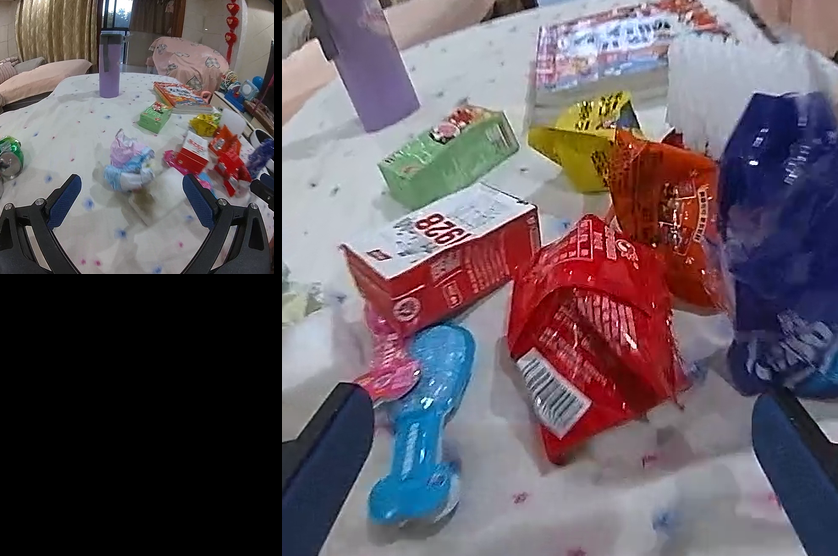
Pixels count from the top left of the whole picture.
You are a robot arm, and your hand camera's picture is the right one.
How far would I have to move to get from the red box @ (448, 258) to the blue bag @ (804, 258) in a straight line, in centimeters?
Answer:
~15.0 centimeters.
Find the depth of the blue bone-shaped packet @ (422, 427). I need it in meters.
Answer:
~0.182 meters.
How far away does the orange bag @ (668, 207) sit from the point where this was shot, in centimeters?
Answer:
~21.6 centimeters.
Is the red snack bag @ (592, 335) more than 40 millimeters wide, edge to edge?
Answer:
Yes.
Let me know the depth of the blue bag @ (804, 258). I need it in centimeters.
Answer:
~12.3 centimeters.
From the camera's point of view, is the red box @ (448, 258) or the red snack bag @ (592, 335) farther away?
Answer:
The red box.
